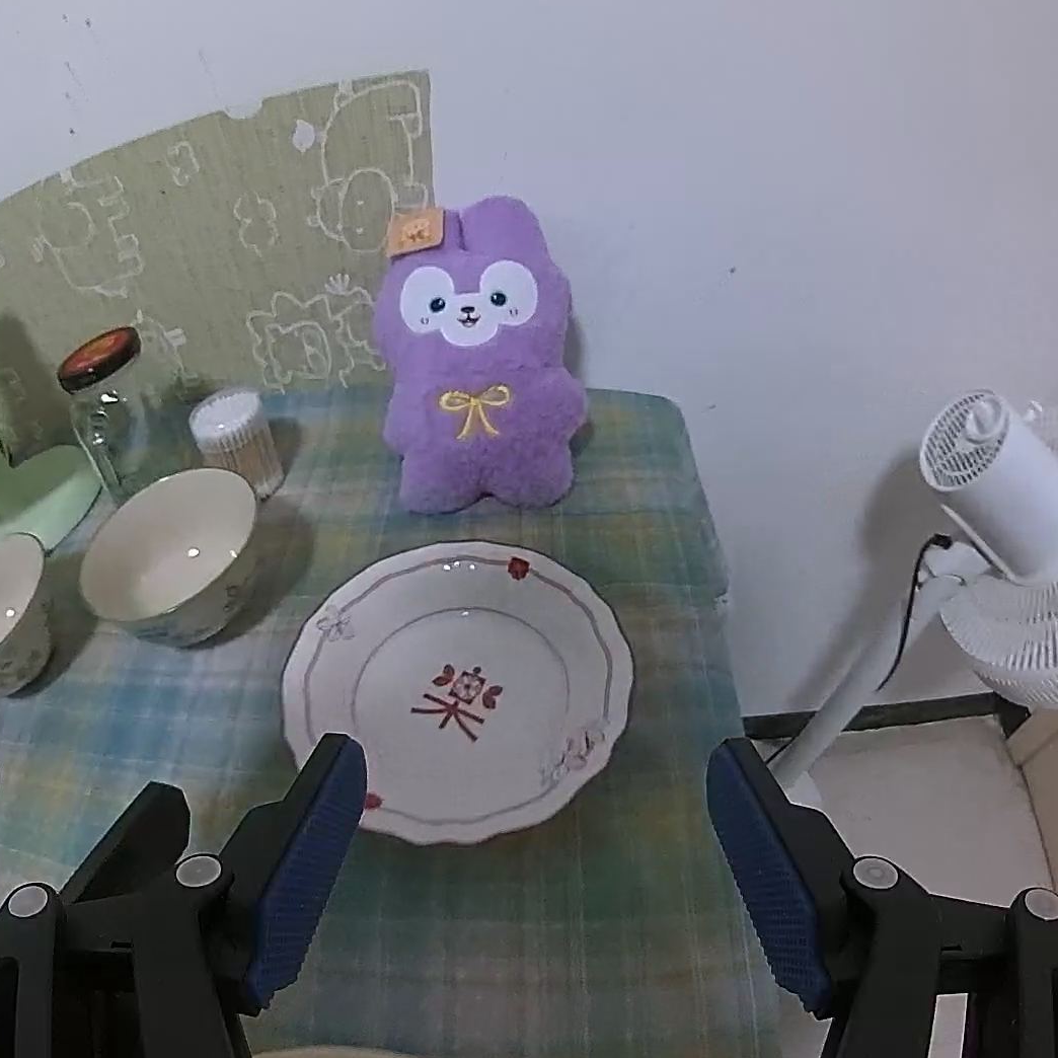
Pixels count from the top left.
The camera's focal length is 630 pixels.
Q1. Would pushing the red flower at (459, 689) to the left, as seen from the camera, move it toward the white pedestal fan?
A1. no

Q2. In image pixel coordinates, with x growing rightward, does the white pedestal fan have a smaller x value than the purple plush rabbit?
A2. no

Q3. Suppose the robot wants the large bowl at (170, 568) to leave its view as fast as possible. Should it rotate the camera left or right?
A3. right

